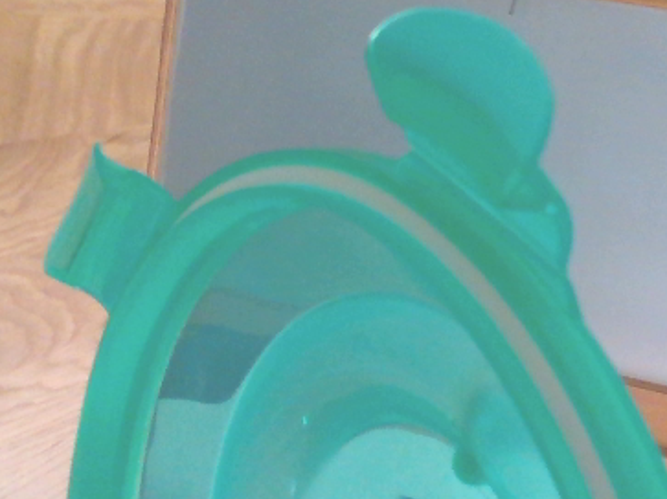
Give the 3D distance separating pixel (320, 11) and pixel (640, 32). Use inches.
22.7
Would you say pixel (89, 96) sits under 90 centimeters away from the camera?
Yes.
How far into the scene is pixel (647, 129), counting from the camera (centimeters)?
194.5
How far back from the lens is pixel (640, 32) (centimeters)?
191.6
